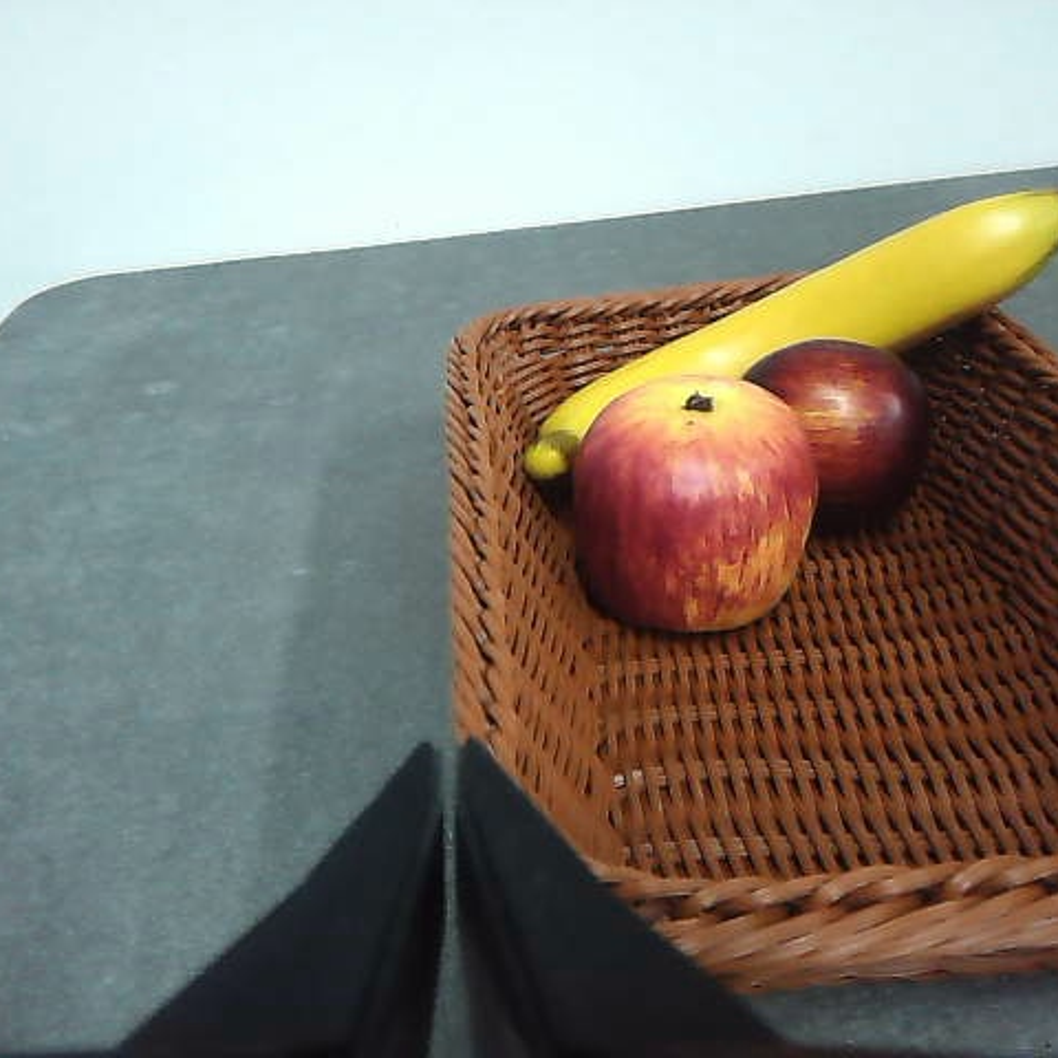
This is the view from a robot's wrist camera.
The real-world width of the red apple at <695, 472> is close to 6.7 centimeters.
Between the red apple at <695, 472> and the banana, the one that lies farther from the camera is the banana.
